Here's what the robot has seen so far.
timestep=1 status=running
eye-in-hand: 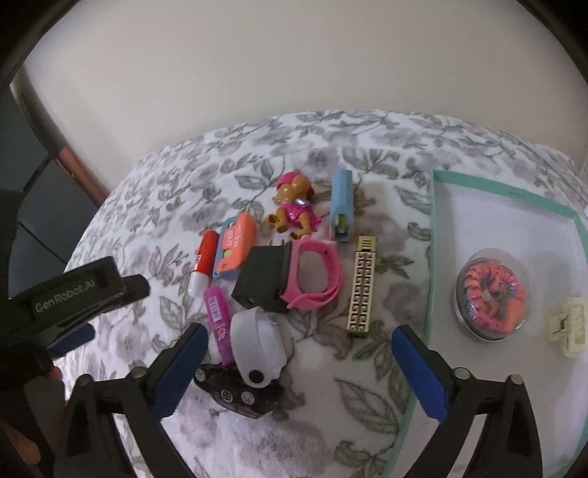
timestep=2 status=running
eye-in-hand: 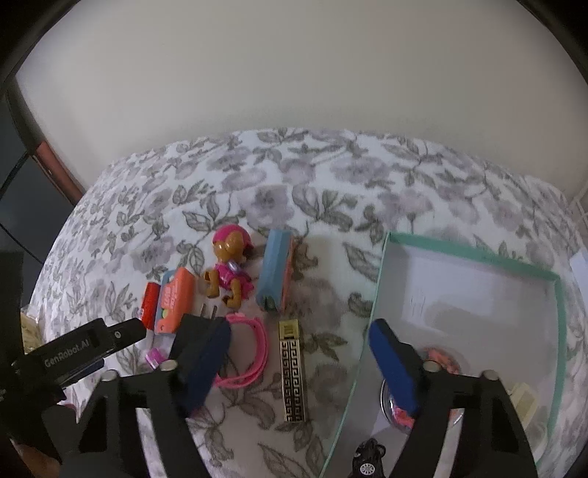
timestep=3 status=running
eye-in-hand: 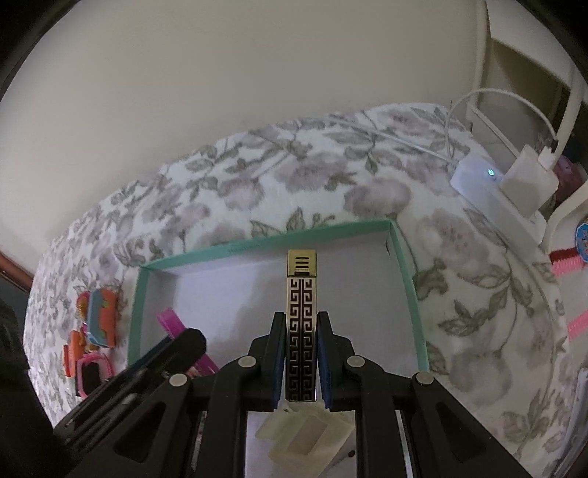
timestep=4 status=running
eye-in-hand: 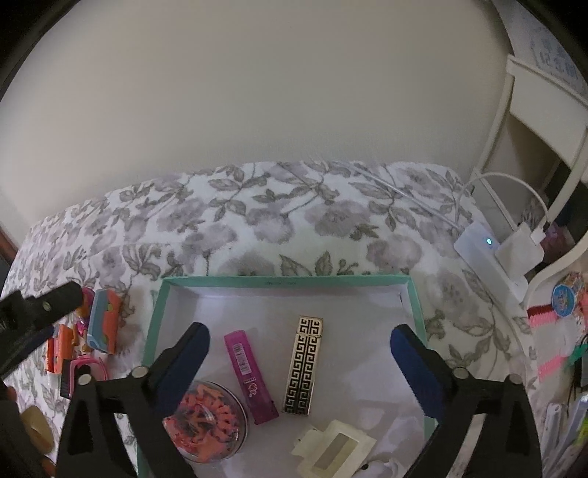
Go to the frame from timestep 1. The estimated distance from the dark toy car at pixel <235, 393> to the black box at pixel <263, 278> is 9.0 centimeters.
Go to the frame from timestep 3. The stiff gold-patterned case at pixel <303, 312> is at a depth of 11.0 centimeters.
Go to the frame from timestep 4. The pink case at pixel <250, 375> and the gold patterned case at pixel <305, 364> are 4.4 centimeters apart.
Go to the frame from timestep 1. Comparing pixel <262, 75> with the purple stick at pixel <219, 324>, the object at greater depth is pixel <262, 75>.
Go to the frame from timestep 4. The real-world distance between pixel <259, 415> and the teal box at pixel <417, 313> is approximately 14.9 centimeters.
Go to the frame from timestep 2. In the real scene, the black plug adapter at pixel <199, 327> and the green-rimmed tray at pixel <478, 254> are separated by 25.5 centimeters, point to point.
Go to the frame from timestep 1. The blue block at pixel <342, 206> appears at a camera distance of 17.6 centimeters.
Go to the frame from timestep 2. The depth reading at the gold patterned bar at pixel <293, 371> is 14.8 centimeters.
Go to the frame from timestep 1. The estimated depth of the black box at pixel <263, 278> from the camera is 17.5 centimeters.
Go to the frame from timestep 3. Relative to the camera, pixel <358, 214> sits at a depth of 19.2 centimeters.
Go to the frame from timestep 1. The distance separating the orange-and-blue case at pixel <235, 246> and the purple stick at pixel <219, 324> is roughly 7.3 centimeters.
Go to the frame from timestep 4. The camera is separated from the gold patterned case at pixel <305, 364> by 15.7 centimeters.
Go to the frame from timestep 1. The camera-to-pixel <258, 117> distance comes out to 43.7 centimeters.
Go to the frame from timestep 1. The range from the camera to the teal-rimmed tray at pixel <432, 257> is 16.2 centimeters.
